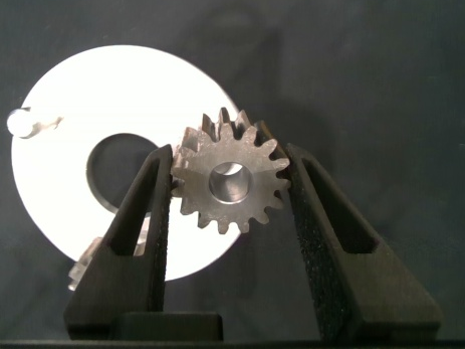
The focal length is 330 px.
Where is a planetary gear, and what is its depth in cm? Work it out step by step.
Location: (230, 182)
Opposite edges: (184, 136), (264, 209)
Size in pixels = sqrt((264 - 184)^2 + (209 - 136)^2) = 108 px
Real size: about 3.7 cm
Distance from the camera = focal length * real size / size in pixels = 330 * 3.7 / 108 = 11.3 cm
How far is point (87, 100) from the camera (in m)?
0.17
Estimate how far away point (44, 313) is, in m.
0.23
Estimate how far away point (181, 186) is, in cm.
11.0
